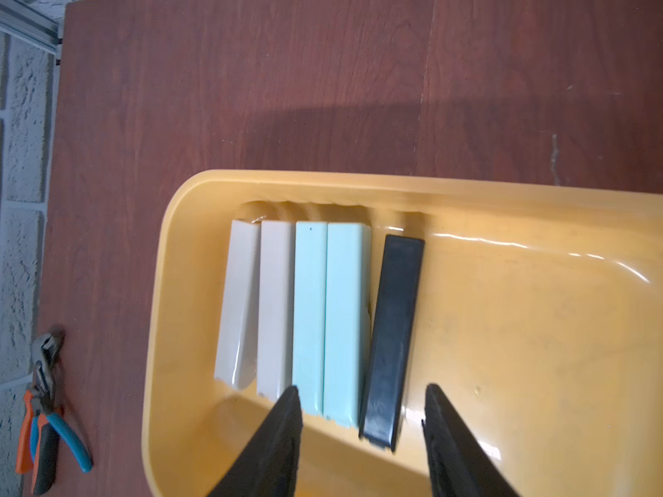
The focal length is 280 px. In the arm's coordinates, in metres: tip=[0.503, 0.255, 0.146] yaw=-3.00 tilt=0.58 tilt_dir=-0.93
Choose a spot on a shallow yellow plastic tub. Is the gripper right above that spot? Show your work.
Shallow yellow plastic tub: at (595, 344)
Spot straight below the gripper: (413, 331)
Error right in the image ≈ 0.114 m
Error up in the image ≈ -0.005 m
Image right, in the arm's axes = (cos(yaw), sin(yaw)) = (cos(-3.00), sin(-3.00)) = (-0.990, -0.141)
Image up, in the arm's axes = (-sin(yaw), cos(yaw)) = (0.141, -0.990)
Move = error right * image right + error up * image up = 0.114 * (-0.990, -0.141) + (-0.005) * (0.141, -0.990) = (-0.114, -0.011) m
Goal = tip + move = (0.503, 0.255) + (-0.114, -0.011) = (0.389, 0.244) m
Length of the move = sqrt((-0.114)^2 + (-0.011)^2) = 0.115 m
Lined up (within 0.02 m)? 0.115 >= 0.02, so no
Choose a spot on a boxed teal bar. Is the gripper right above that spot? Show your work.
Boxed teal bar: at (310, 230)
Spot straight below the gripper: (413, 331)
Error right in the image ≈ -0.078 m
Error up in the image ≈ 0.066 m
Image right, in the arm's axes = (cos(yaw), sin(yaw)) = (cos(-3.00), sin(-3.00)) = (-0.990, -0.141)
Image up, in the arm's axes = (-sin(yaw), cos(yaw)) = (0.141, -0.990)
Move = error right * image right + error up * image up = -0.078 * (-0.990, -0.141) + 0.066 * (0.141, -0.990) = (0.087, -0.054) m
Goal = tip + move = (0.503, 0.255) + (0.087, -0.054) = (0.590, 0.201) m
Length of the move = sqrt(0.087^2 + (-0.054)^2) = 0.102 m
Lined up (within 0.02 m)? 0.102 >= 0.02, so no
